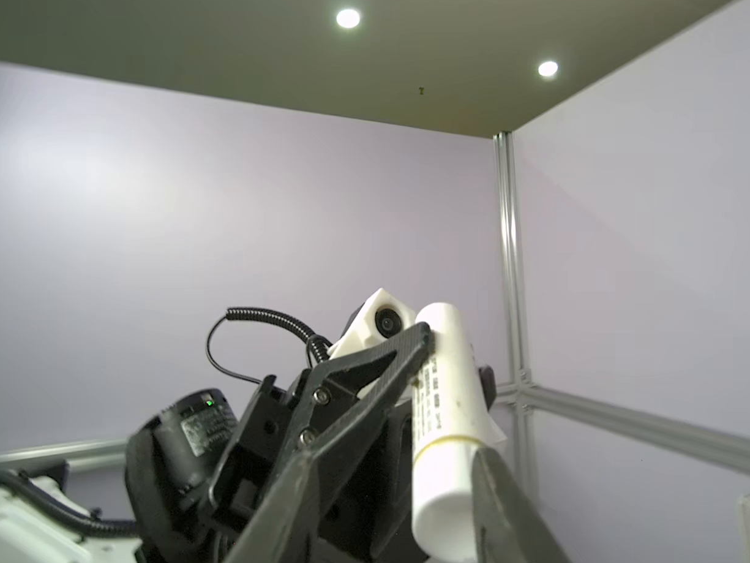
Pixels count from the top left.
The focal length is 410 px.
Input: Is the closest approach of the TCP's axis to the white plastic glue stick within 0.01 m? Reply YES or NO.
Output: NO
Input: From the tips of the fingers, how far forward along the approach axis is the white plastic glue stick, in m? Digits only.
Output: 0.022
